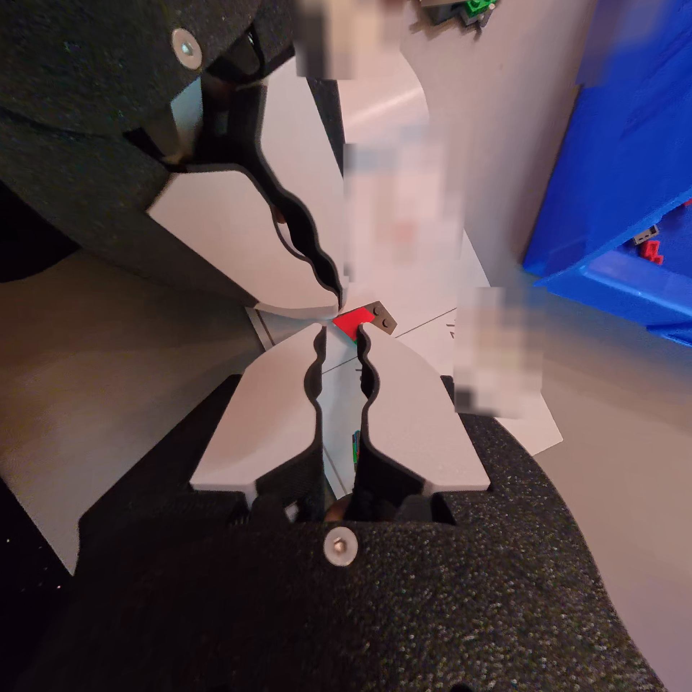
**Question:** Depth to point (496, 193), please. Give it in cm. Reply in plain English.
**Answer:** Seen from the camera, point (496, 193) lies at a depth of 16 centimeters.

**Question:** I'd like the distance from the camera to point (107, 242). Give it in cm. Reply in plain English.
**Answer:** From the lens, point (107, 242) is about 6 centimeters away.

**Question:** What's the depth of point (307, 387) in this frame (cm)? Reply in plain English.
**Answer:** Measured from the camera, point (307, 387) is 9 centimeters away.

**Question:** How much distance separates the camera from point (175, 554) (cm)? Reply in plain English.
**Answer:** Point (175, 554) appears at a camera distance of 5 centimeters.

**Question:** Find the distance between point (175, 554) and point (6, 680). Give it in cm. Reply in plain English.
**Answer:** Straight-line distance, point (175, 554) to point (6, 680): 18 centimeters.

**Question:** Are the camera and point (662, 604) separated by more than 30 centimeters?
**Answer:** No

